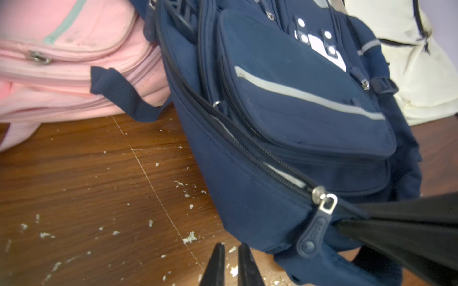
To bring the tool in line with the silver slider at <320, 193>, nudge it right.
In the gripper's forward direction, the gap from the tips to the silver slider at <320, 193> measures 1.6 cm.
